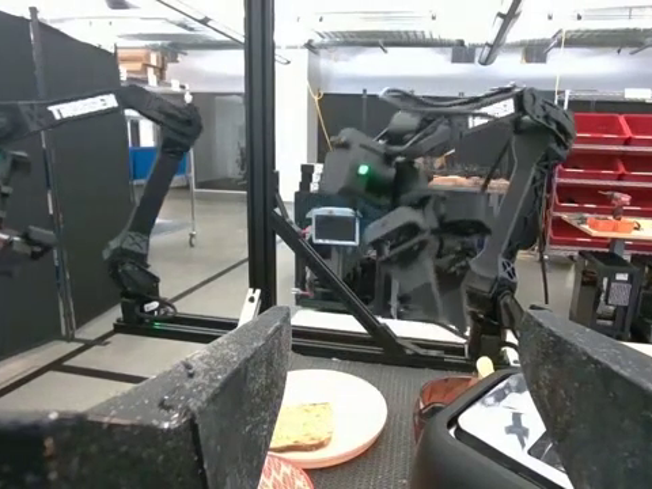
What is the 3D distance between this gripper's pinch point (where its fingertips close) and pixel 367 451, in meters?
0.417

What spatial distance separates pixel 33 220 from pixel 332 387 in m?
2.200

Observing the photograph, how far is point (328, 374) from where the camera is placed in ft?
1.927

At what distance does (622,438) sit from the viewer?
0.212ft

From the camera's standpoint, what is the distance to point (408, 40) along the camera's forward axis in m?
4.221

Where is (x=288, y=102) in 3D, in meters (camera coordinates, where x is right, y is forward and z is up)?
(-0.351, 4.265, 1.368)

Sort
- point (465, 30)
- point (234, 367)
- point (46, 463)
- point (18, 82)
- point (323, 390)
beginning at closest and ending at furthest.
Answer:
point (46, 463)
point (234, 367)
point (323, 390)
point (18, 82)
point (465, 30)

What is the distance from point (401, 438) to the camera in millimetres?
488

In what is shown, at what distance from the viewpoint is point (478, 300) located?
1.935 ft

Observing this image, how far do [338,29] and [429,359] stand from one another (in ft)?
13.769

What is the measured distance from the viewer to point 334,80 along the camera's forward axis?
4.492m

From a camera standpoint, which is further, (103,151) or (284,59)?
(284,59)

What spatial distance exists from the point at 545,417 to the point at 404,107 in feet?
1.505

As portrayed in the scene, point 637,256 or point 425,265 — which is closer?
point 425,265

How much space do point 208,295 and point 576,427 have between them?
2.968 metres

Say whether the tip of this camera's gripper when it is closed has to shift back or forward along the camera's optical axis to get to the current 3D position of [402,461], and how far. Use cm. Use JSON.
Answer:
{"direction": "forward", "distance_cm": 34.5}

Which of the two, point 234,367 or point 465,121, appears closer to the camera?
point 234,367

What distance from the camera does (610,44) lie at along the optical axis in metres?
3.809

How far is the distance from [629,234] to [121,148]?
3.063 m

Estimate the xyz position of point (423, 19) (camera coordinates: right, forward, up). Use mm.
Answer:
(900, 3969, 2072)

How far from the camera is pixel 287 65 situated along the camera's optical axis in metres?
4.320

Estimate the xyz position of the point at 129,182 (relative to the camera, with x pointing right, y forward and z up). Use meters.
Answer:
(-1.230, 2.848, 0.389)

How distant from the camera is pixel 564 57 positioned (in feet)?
12.964

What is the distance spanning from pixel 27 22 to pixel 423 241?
245.0 centimetres

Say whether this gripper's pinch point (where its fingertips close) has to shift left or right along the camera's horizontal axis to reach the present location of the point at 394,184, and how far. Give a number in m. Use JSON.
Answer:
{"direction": "right", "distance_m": 0.057}

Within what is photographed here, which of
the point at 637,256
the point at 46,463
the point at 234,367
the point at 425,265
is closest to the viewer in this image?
the point at 46,463

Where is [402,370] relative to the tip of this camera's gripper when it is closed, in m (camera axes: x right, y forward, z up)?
(0.095, 0.528, -0.166)
